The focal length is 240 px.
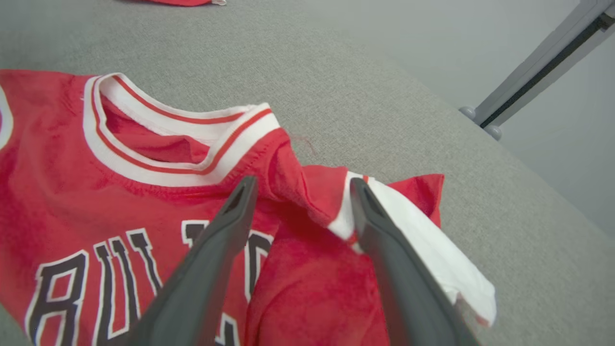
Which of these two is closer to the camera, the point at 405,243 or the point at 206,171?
the point at 405,243

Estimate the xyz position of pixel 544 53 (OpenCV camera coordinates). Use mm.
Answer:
(423, -207, 396)

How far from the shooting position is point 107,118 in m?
0.168

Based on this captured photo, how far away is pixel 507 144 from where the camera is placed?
1.660ft

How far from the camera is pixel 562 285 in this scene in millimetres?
183

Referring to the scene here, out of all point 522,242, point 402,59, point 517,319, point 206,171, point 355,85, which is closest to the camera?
point 206,171

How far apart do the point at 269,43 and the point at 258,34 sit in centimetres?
2.2

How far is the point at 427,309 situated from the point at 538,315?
19.4 cm

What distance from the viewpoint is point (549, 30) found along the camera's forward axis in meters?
0.376

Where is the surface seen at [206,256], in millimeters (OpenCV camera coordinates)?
(-29, 25, 67)

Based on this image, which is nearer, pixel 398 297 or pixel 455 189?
pixel 398 297

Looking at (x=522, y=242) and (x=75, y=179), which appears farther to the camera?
(x=522, y=242)

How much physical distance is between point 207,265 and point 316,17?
1.339 feet

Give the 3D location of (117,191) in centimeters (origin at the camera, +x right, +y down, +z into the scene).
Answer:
(-11.7, 1.4, 14.3)

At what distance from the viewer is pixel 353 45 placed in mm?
343

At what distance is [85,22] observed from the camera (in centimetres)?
24.8

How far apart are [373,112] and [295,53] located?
0.398 ft

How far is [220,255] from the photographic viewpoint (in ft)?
0.227

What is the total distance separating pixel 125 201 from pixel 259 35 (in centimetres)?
24.5

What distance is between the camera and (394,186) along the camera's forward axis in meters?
0.183

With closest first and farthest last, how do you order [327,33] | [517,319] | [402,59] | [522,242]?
[517,319] → [522,242] → [327,33] → [402,59]

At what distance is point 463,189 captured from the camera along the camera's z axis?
0.216 m

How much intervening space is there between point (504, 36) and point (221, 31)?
505 mm
